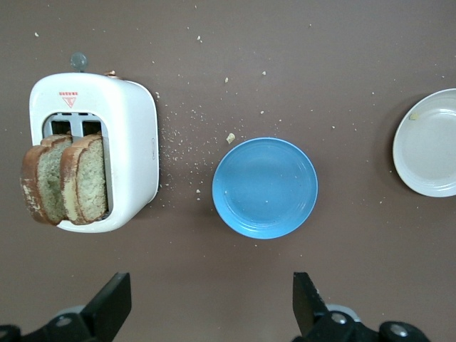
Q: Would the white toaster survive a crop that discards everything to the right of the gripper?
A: Yes
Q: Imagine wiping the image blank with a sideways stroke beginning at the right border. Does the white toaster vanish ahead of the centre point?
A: No
